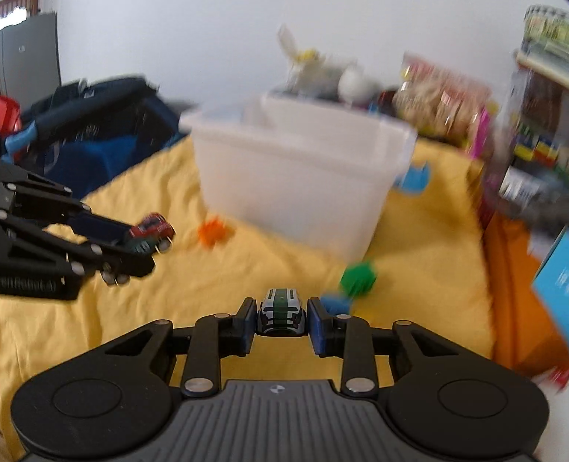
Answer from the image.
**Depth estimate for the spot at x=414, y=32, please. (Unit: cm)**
It's 50.8 centimeters away.

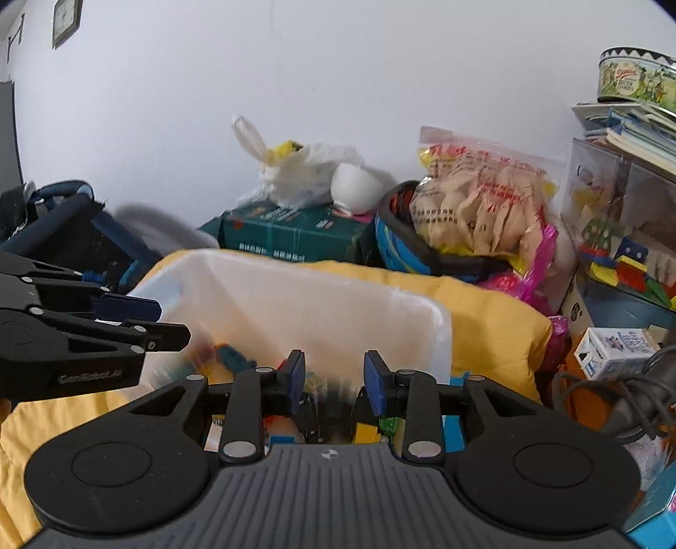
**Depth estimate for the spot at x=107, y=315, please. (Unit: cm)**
It's 16.2 centimeters away.

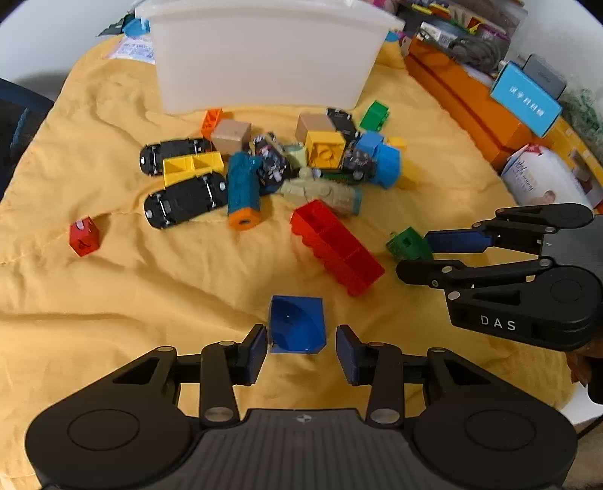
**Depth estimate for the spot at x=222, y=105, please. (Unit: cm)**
It's 27.1 centimeters away.

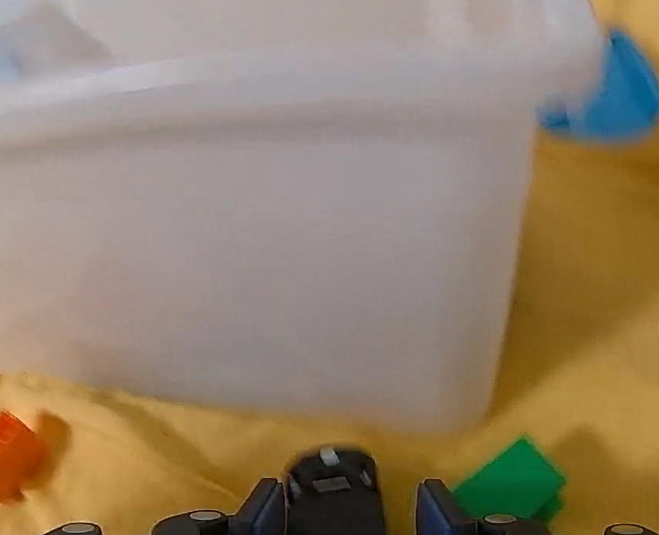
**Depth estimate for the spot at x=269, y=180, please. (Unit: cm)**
It's 12.9 centimeters away.

